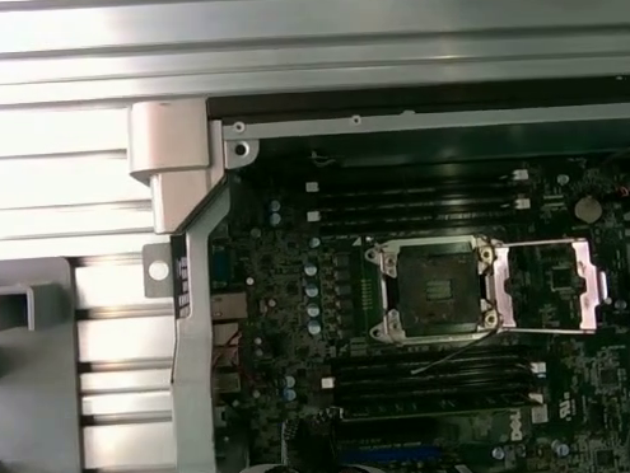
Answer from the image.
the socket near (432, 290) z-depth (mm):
371
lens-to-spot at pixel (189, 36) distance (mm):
384
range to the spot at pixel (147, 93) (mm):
378
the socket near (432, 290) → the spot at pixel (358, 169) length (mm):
102
